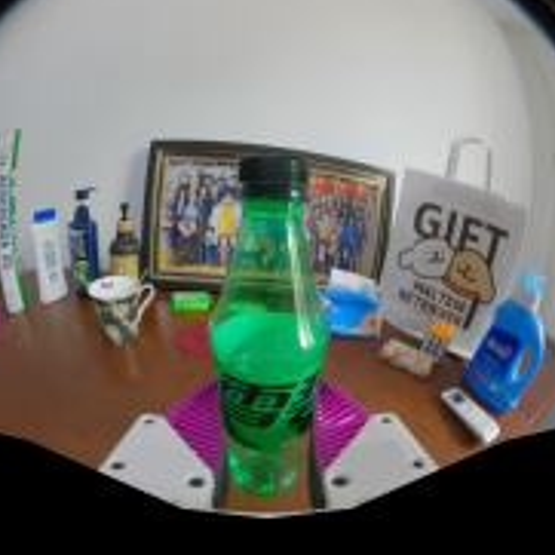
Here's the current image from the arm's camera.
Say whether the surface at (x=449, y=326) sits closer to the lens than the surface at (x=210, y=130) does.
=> yes
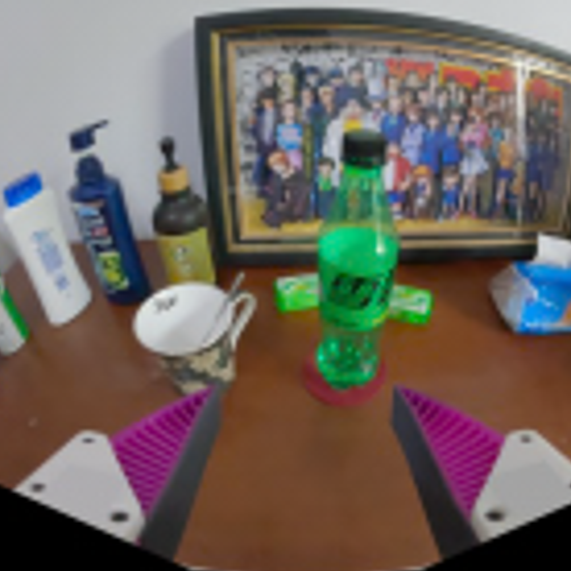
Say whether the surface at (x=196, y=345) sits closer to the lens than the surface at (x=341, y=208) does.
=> no
